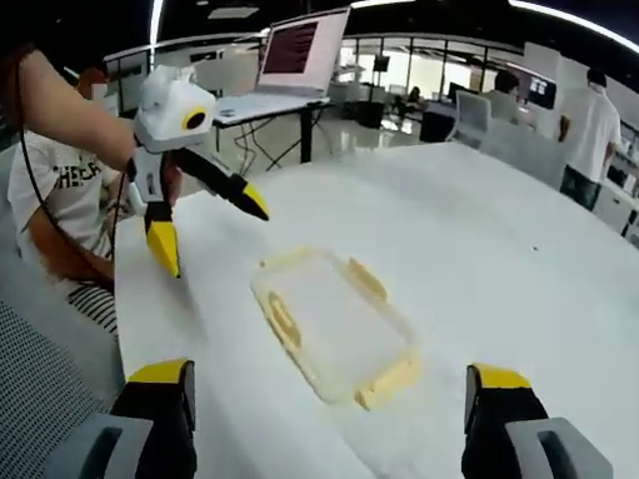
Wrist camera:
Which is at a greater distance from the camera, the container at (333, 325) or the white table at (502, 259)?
white table
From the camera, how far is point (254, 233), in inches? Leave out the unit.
14.8
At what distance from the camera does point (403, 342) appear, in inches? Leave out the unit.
9.2
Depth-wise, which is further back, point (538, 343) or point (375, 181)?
point (375, 181)
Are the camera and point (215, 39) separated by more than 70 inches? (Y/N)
Y
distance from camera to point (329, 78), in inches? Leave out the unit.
21.0
